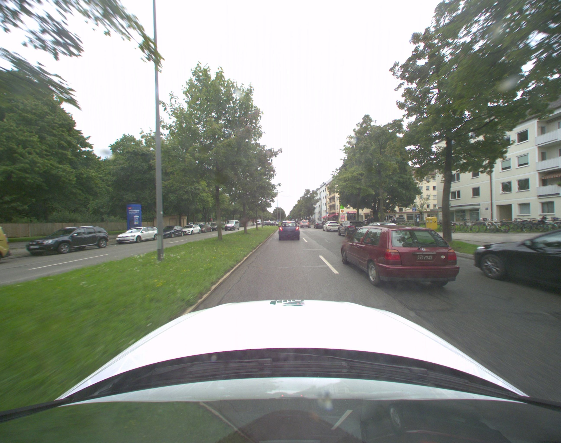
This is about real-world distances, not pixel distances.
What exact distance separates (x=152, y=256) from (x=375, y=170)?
724 inches

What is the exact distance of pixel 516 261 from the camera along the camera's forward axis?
4.86m

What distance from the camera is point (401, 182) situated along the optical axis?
3068 centimetres

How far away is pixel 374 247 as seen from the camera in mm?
4904

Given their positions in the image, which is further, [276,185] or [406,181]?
[406,181]

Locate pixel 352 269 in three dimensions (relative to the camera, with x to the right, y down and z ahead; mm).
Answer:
(2059, 1473, 6329)

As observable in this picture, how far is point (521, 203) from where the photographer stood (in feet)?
85.4

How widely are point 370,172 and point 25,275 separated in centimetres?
2156

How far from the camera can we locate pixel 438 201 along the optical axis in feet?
129

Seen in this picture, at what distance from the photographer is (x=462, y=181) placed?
3429 centimetres

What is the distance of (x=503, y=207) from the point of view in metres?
29.1

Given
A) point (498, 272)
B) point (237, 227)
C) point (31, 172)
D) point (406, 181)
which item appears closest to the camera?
point (498, 272)

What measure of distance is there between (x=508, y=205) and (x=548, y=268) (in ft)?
118

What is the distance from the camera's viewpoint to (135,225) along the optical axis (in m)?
23.5

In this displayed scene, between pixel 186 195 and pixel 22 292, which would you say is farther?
pixel 186 195

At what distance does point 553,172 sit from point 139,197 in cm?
5208

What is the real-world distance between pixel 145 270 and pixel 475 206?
41.2m

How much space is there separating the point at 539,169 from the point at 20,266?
4364cm

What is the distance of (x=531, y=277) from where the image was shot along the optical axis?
4.58 metres

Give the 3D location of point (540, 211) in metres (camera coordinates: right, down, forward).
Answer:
(29.41, -1.04, 24.09)

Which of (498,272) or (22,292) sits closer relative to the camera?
(22,292)

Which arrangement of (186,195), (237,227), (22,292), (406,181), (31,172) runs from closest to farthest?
(22,292), (31,172), (186,195), (406,181), (237,227)

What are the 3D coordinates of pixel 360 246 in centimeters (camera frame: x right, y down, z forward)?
(209, 72, 575)
